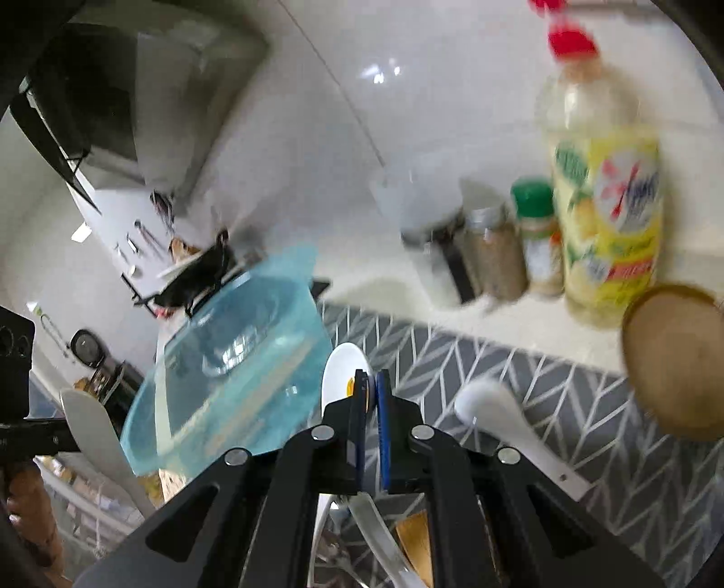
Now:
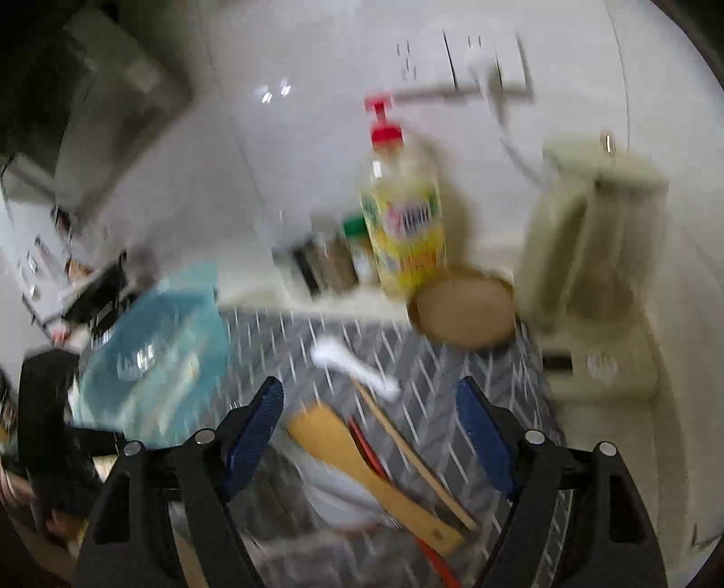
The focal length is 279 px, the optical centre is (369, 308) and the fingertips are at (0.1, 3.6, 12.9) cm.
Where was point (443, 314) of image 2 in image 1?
[660, 357]
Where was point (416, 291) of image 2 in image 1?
[627, 310]
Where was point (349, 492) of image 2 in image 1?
out of view
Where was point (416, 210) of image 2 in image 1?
[643, 174]
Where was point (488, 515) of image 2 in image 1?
out of view
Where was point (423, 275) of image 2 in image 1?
[636, 286]
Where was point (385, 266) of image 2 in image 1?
[585, 266]
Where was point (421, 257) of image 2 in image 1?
[640, 256]
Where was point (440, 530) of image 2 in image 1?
out of view
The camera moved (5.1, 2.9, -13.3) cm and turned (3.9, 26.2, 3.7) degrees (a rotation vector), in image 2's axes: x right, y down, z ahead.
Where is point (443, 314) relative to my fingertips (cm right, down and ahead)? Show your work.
Same point in image 1: (660, 357)
Lens distortion: too large to triangulate
Depth by eye ≈ 33.4 cm
Right of the camera ≈ 9.1 cm
Down from the camera ≈ 0.7 cm
Offset = (right, down, depth) - fingertips = (9.1, 0.7, 33.4) - (0.1, 3.6, 12.9) = (9.0, -2.9, 20.5) cm
Is that point where the fingertips would close? no
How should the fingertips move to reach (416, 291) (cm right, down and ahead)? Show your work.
Same point in image 1: (627, 310)
Lens distortion: too large to triangulate
Depth by eye ≈ 34.2 cm
Right of the camera = (x - centre x) · depth / focal length = (416 - 369) · 34.2 / 279 = 5.8 cm
Down from the camera = (y - centre y) · depth / focal length = (291 - 308) · 34.2 / 279 = -2.1 cm
Offset = (right, down, depth) - fingertips = (5.8, -2.1, 34.2) - (0.1, 3.6, 12.9) = (5.7, -5.7, 21.3) cm
Is that point where the fingertips would close? no
